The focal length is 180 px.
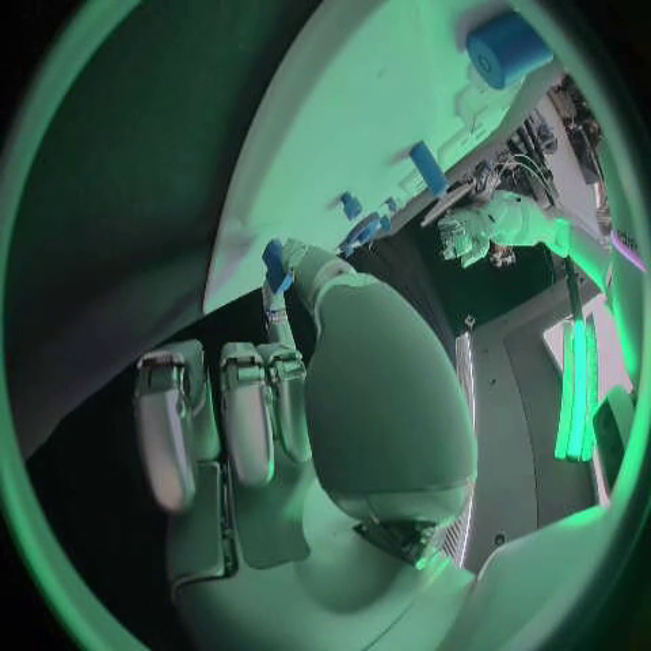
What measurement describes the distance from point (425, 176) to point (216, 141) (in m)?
0.143

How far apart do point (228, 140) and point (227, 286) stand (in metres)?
0.114

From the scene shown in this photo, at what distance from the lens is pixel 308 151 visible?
0.066m

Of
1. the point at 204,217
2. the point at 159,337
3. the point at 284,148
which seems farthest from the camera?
the point at 159,337

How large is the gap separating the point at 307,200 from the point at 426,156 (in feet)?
0.333

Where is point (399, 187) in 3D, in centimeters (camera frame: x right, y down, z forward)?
(11.2, -15.6, 21.8)

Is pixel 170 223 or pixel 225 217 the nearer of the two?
pixel 170 223

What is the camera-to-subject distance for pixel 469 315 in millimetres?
2109

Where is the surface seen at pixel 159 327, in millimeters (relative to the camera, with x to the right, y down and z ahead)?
(-145, 2, 126)

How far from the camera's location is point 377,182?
0.454 ft

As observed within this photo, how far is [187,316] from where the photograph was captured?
0.498 feet

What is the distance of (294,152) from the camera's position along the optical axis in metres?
0.063

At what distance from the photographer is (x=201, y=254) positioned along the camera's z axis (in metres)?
0.103

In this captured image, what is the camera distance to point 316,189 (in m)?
0.097

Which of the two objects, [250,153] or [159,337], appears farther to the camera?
[159,337]

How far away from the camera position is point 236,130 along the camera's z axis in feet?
0.180

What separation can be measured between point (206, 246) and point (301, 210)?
65 millimetres

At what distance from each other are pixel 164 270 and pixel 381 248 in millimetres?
1546

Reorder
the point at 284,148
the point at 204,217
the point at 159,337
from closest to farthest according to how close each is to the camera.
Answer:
1. the point at 284,148
2. the point at 204,217
3. the point at 159,337

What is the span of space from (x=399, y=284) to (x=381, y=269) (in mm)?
259

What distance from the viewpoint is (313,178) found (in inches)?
3.37

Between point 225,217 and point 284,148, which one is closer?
point 284,148

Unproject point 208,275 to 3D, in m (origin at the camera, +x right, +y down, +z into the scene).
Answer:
(-0.088, -0.031, 0.126)
